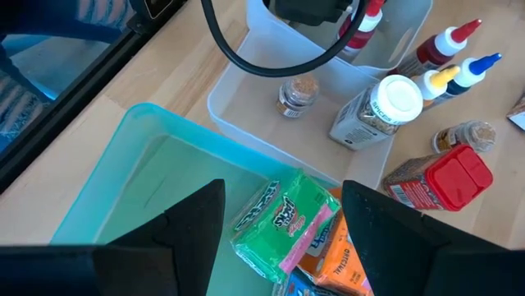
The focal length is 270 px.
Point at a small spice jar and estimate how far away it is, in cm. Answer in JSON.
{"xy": [472, 132], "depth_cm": 30.5}
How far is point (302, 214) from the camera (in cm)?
18.0
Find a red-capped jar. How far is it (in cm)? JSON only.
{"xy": [436, 182], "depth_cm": 25.3}
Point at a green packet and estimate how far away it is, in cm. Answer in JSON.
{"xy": [290, 209], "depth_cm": 17.8}
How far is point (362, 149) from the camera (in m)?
0.31
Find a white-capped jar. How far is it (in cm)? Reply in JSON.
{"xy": [385, 107], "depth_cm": 23.1}
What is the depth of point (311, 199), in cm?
18.5
